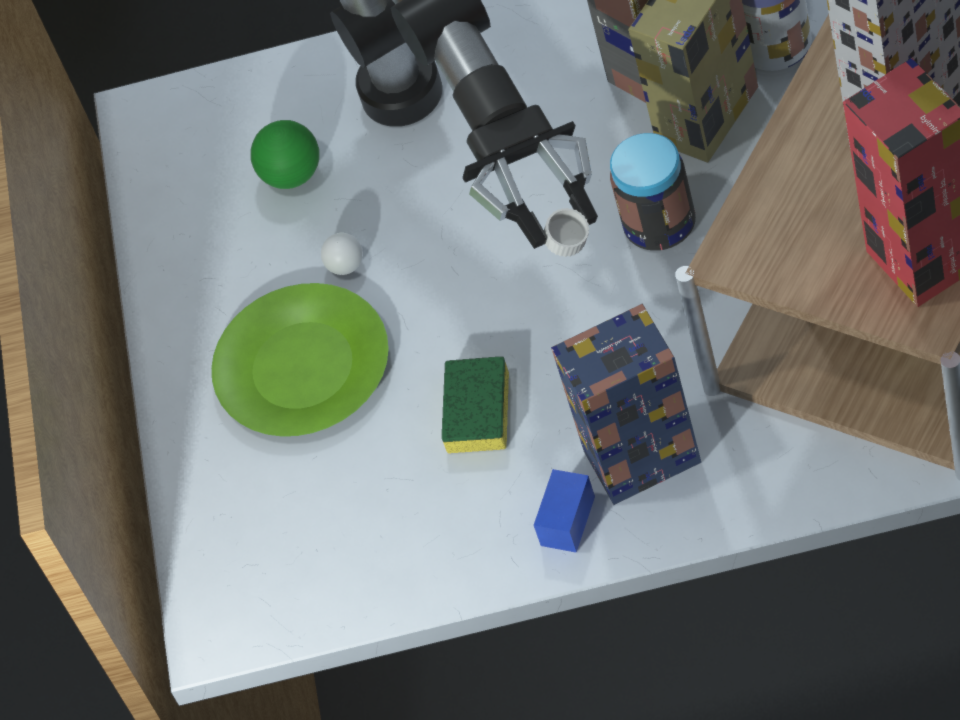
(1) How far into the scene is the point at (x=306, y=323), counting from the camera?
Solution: 9.9 ft
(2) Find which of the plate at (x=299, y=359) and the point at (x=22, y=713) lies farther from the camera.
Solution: the point at (x=22, y=713)
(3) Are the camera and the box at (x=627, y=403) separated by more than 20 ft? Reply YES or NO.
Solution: NO
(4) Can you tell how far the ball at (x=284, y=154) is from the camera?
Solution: 10.1 ft
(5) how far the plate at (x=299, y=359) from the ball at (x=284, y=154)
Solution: 0.7 ft
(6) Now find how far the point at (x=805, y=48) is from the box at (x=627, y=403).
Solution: 1.7 ft
